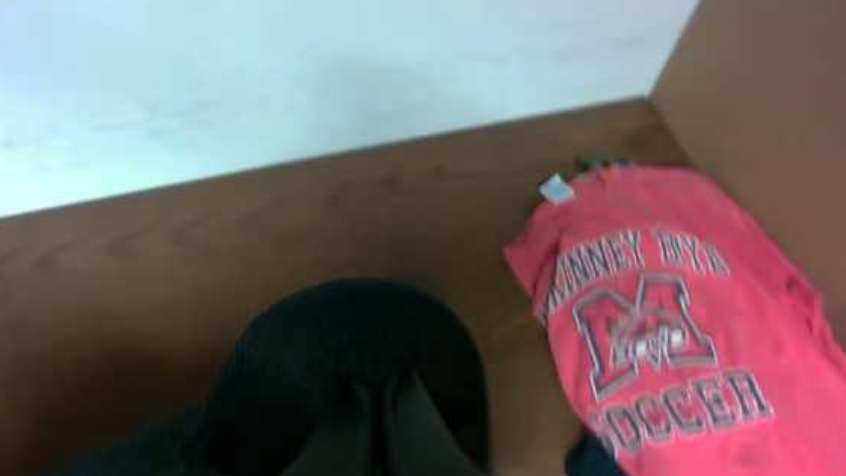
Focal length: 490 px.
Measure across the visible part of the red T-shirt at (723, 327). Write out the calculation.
Actual size ≈ 32.1 cm
Endpoints: (573, 407), (808, 283)
Size in the image = √((808 - 573)² + (407 - 283)²) = 266 px
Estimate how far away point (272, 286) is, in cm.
68.4
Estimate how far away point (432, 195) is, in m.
0.75
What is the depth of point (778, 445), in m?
0.49
